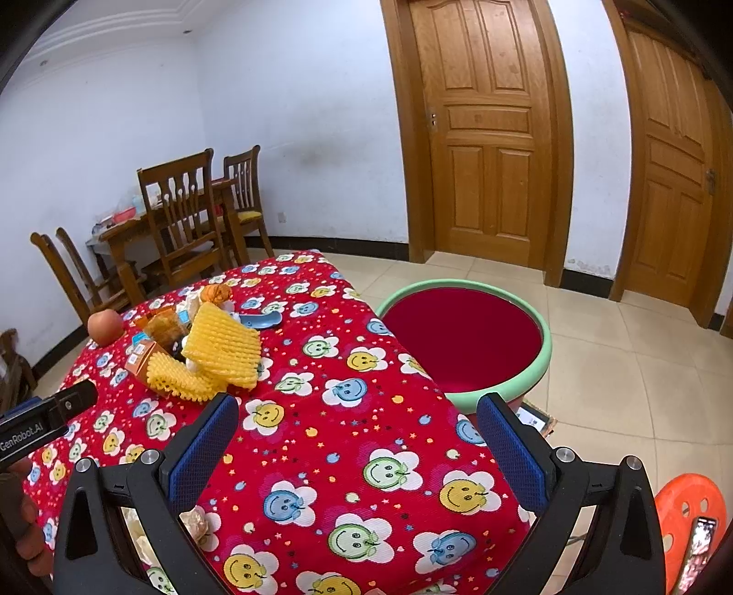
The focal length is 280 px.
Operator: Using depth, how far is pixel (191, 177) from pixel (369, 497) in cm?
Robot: about 141.1cm
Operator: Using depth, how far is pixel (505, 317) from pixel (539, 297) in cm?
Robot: about 117.7cm
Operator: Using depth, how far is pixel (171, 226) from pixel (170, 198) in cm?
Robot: about 13.3cm
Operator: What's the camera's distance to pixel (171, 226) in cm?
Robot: about 105.9cm
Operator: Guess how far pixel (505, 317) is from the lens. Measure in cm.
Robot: about 39.8cm
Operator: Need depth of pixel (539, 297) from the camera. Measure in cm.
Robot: about 130.6cm
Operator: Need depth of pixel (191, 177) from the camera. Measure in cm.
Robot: about 104.4cm
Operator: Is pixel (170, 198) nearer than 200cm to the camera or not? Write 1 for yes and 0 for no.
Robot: 1
